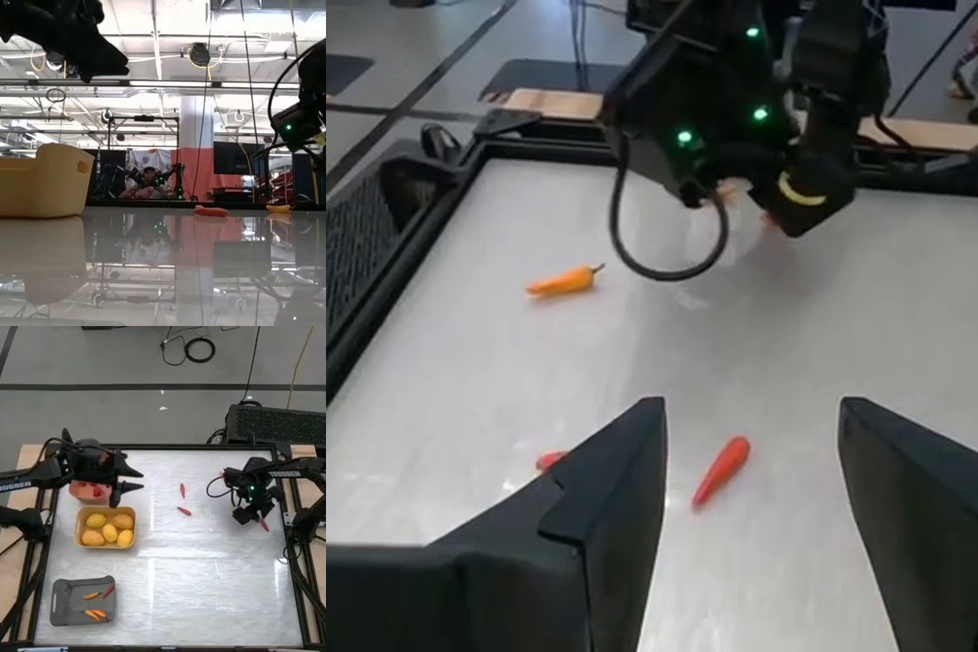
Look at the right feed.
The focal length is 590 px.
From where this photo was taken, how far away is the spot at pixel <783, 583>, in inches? roughly 12.5 inches
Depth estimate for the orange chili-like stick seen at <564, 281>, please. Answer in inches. roughly 19.1 inches
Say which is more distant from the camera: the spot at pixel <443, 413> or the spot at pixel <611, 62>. the spot at pixel <611, 62>
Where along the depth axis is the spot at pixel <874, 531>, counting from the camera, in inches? roughly 3.7 inches
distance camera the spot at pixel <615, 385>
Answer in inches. roughly 16.5 inches
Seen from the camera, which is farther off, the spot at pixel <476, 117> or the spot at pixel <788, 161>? the spot at pixel <476, 117>
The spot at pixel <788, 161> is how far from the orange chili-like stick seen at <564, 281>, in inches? roughly 7.9 inches
